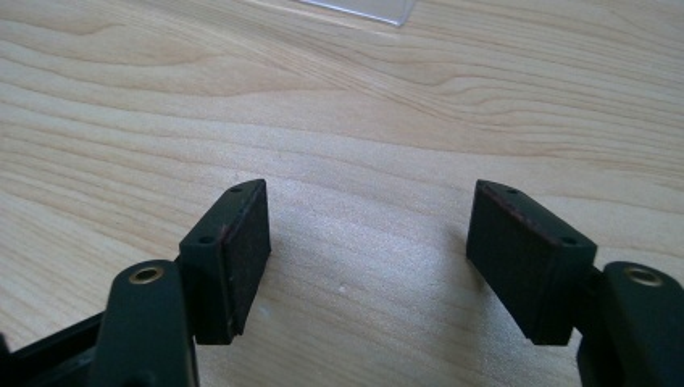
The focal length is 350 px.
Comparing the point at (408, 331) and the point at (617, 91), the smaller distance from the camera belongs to the point at (408, 331).
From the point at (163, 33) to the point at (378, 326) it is 15.7 cm.
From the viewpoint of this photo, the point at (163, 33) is 16.0 cm away.
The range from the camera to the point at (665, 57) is 15.4 cm.
